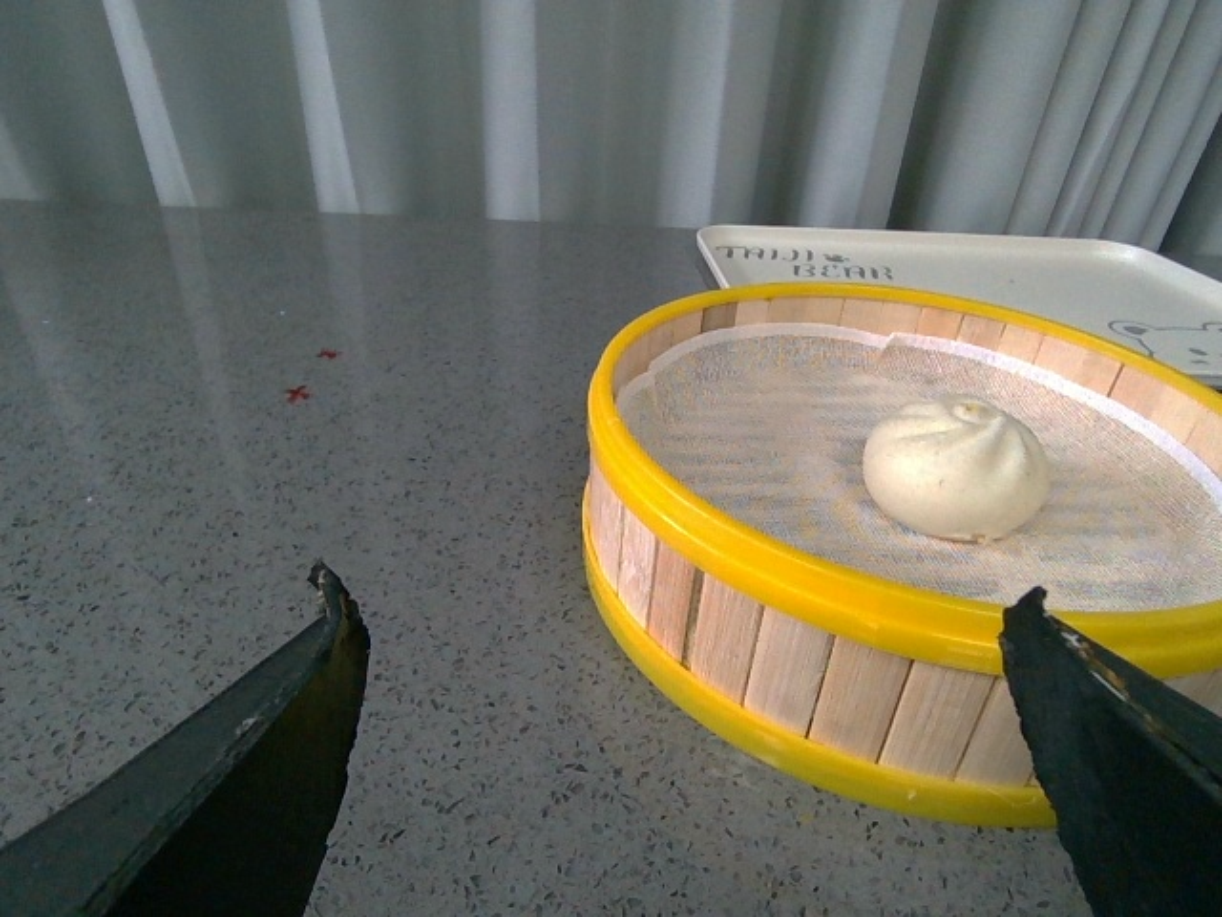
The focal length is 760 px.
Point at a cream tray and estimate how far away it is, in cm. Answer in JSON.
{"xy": [993, 258], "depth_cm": 65.0}
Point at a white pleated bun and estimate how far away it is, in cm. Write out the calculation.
Pixel: (955, 470)
Edges: (956, 396), (956, 539)
Apparent size = 539 - 396 = 143 px
Real size ≈ 4.9 cm
Distance = focal length * real size / apparent size = 760 * 4.9 / 143 = 26.0 cm
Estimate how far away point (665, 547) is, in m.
0.206
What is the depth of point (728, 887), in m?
0.178
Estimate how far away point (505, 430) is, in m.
0.358
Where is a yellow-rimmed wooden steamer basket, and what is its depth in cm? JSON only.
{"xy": [802, 650], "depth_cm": 18.5}
